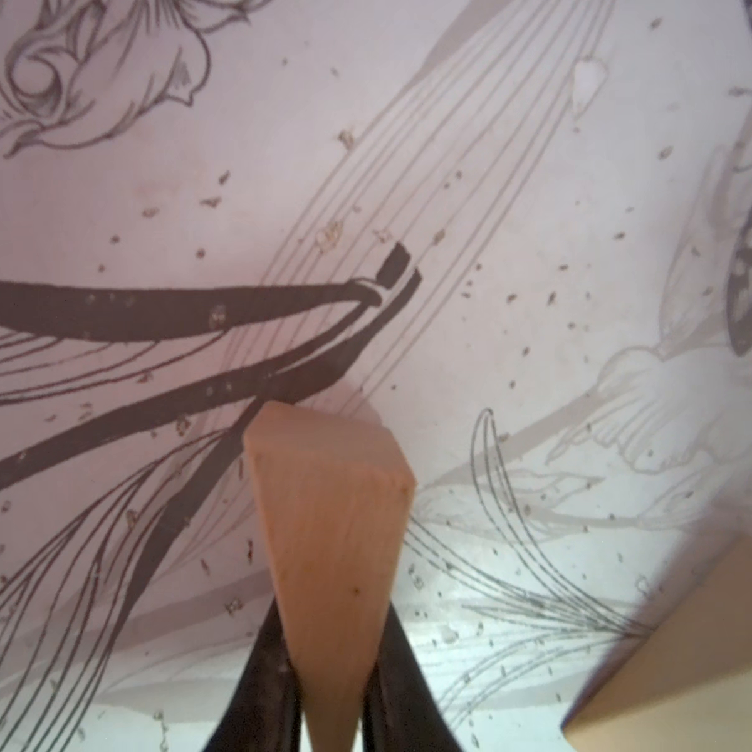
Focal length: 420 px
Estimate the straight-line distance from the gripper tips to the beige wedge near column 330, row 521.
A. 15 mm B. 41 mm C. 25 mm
B. 41 mm
